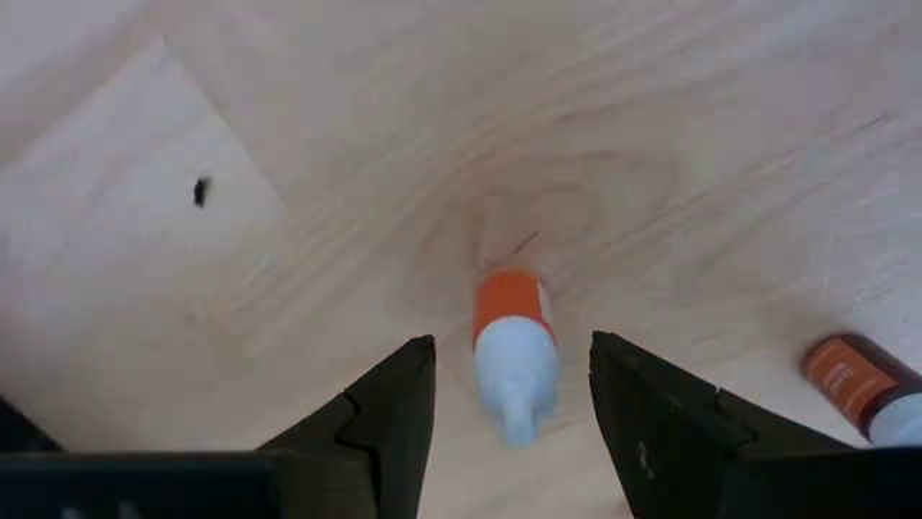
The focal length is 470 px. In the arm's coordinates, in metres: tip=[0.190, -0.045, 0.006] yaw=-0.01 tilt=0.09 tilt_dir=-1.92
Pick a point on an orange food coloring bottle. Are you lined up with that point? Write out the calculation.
Orange food coloring bottle: pixel (513, 346)
Going straight down, the gripper lands at: (507, 345)
Gap right in the picture: about 0.001 m
Gap up in the picture: about 0.008 m
Picture right, in the arm's axes = (cos(yaw), sin(yaw)) = (cos(-0.01), sin(-0.01)) = (1.000, -0.010)
Picture up, in the arm's axes = (-sin(yaw), cos(yaw)) = (0.010, 1.000)
Move = gap right * picture right + gap up * picture up = 0.001 * (1.000, -0.010) + 0.008 * (0.010, 1.000) = (0.001, 0.008) m
Target = tip + move = (0.190, -0.045) + (0.001, 0.008) = (0.191, -0.037) m
Distance to move = sqrt(0.001^2 + 0.008^2) = 0.008 m
Lined up (within 0.02 m)? 0.008 < 0.02, so yes
